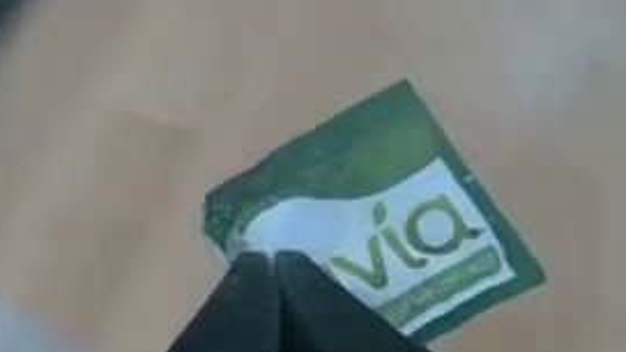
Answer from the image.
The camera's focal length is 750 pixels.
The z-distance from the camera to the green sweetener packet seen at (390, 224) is 12.3 centimeters.
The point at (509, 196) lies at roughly 26.7 centimeters from the camera.
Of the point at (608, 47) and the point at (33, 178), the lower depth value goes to the point at (33, 178).
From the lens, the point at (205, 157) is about 26.1 centimeters away.
